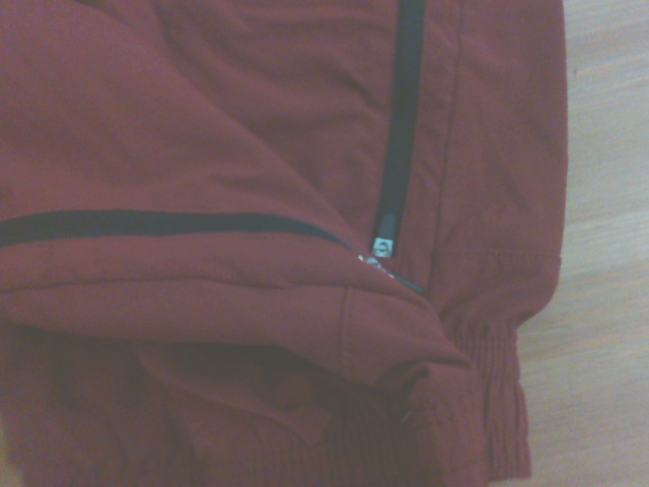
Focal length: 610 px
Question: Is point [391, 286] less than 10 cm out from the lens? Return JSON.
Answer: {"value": false}

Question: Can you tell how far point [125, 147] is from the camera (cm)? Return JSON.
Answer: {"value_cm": 24.4}

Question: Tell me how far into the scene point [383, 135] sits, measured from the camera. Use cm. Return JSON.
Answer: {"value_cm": 24.7}

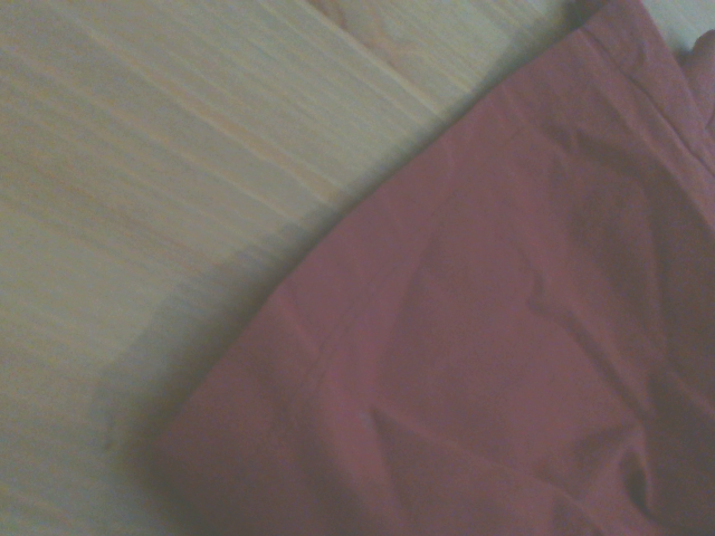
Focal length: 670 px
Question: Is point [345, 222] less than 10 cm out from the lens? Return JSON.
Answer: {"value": false}

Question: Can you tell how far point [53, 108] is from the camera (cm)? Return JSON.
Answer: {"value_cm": 14.2}

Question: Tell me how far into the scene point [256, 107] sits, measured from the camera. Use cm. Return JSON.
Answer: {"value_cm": 17.2}

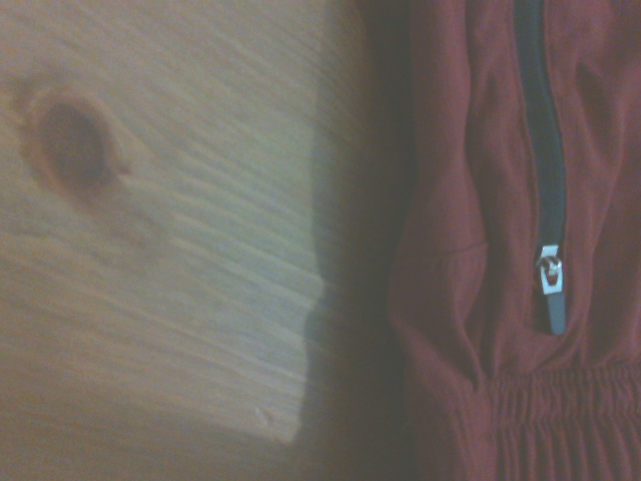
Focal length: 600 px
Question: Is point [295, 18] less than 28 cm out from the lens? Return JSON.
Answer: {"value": true}

